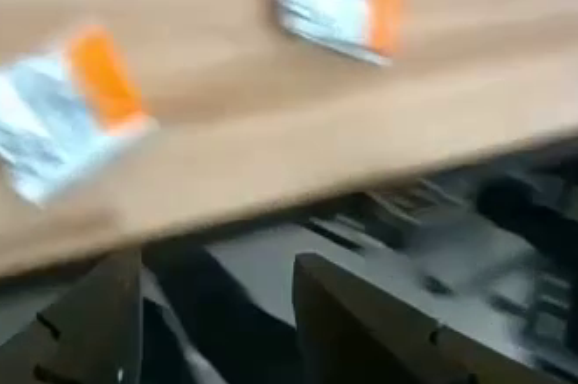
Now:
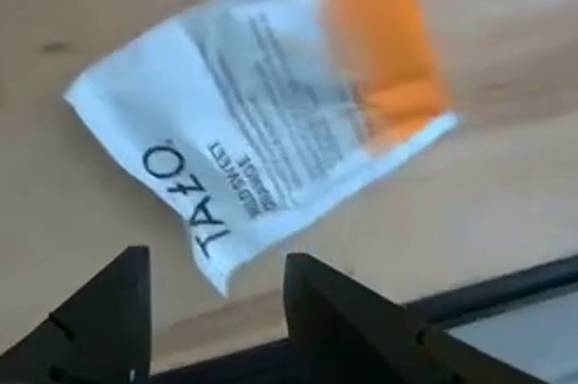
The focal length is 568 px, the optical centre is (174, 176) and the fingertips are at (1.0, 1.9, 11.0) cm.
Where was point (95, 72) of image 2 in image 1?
out of view
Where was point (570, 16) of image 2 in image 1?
[204, 71]
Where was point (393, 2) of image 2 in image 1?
[106, 64]
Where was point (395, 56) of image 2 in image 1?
[112, 89]
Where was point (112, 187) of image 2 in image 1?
out of view
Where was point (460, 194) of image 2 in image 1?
[172, 165]
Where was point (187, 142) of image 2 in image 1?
[10, 127]
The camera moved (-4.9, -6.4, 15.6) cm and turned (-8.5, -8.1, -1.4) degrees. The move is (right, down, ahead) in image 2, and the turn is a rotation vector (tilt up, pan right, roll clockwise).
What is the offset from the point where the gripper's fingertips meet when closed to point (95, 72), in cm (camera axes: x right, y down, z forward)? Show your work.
In image 1: out of view, so can't triangulate
Estimated depth ≈ 13.4 cm
Right of the camera = (x − centre x) × depth ÷ focal length = (95 − 174) × 13.4 ÷ 568 = -1.9 cm
Down from the camera = (y − centre y) × depth ÷ focal length = (72 − 176) × 13.4 ÷ 568 = -2.5 cm
From the fingertips = (right, down, depth) − fingertips = (-1.9, -2.5, 13.4) − (1.0, 1.9, 11.0) = (-2.9, -4.4, 2.4) cm
Between the fingers? no
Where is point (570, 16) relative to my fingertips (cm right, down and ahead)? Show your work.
In image 1: (204, 71)
Lens distortion: small
Without the rotation = (204, 71) rotated by (8.5, 8.1, 1.4) degrees = (293, -20)
Disparity in x = 293 − 570 = -277 px
Pixels from centre = 293 − 174 = 119 px
Depth = (focal length × move right − pixels from centre × move ahead) ÷ disparity = (568 × (-4.9) − 119 × 15.6) ÷ (-277) = (-2783.2 − 1856.4) ÷ (-277) = -4639.6 ÷ (-277) = 16.7 cm
Right of the camera ≈ 11.8 cm
Down from the camera ≈ -4.8 cm
From the fingertips = (right, down, depth) − fingertips = (11.8, -4.8, 16.7) − (1.0, 1.9, 11.0) = (10.8, -6.7, 5.7) cm
Between the fingers? no
